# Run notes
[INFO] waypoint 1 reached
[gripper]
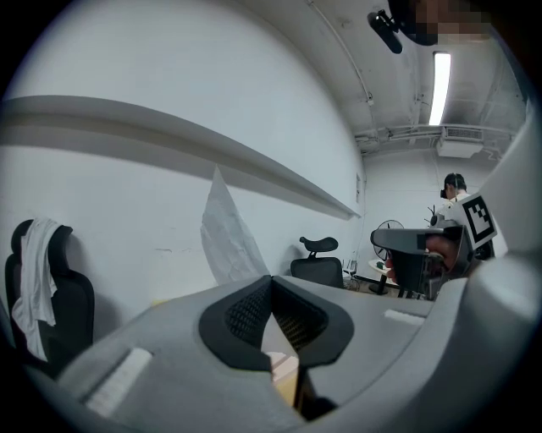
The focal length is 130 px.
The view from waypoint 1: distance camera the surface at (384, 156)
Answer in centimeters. about 264.5 centimetres
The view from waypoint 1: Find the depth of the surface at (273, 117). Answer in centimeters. about 63.1 centimetres
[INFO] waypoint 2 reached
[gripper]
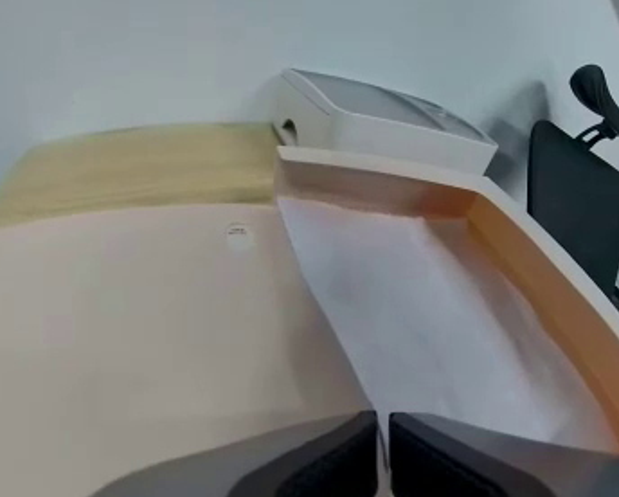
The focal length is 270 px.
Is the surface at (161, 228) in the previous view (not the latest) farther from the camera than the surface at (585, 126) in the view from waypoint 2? no
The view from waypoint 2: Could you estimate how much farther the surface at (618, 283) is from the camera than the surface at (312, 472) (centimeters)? about 160.1 centimetres
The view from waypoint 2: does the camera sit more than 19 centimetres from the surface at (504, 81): yes
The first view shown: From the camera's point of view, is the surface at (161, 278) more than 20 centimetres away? yes
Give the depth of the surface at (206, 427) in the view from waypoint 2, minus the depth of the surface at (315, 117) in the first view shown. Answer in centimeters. -87.9 centimetres
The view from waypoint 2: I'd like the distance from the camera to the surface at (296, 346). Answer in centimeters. about 15.1 centimetres
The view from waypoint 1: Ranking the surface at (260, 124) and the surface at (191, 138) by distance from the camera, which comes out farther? the surface at (260, 124)
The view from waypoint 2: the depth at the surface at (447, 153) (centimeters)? about 28.8 centimetres
